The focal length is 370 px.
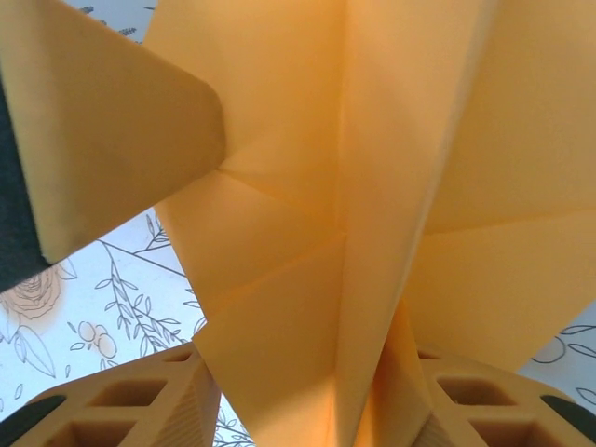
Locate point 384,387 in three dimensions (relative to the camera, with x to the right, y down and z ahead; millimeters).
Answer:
(18, 35, 78)

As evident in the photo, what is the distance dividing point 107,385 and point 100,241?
77 millimetres

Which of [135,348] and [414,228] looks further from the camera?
[135,348]

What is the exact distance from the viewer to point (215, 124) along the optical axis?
3.16 inches

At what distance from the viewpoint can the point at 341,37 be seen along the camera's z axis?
0.078 meters

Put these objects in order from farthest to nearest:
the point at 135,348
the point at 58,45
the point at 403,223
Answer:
1. the point at 135,348
2. the point at 403,223
3. the point at 58,45

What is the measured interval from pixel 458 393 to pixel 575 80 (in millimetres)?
70

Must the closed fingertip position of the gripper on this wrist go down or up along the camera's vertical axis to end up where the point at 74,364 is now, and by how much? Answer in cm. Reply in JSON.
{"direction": "down", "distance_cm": 2.2}

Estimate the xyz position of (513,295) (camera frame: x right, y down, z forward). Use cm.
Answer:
(5.1, 1.7, 8.6)

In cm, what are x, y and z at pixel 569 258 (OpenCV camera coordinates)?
(6.2, 0.8, 8.3)

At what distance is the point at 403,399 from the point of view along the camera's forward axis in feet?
0.244

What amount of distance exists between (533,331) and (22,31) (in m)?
0.111

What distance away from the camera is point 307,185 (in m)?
0.085

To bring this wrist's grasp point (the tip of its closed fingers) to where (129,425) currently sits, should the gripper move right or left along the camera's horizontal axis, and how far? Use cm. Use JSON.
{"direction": "left", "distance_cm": 2.8}

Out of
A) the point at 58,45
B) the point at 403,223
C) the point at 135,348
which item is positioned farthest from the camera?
the point at 135,348

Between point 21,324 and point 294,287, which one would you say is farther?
point 21,324

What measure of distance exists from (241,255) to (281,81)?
1.63 inches

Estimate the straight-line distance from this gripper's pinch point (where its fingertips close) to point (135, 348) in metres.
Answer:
0.073

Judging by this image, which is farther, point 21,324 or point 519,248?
point 21,324

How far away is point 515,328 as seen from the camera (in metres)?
0.087

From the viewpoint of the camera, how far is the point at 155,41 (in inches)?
3.33

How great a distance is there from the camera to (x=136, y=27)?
0.381ft

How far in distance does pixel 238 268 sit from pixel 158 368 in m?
0.028

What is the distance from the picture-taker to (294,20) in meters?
0.079

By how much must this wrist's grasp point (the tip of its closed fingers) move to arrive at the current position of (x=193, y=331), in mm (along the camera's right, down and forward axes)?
(-36, 3, 30)

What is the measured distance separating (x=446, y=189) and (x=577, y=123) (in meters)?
0.030

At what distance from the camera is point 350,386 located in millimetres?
80
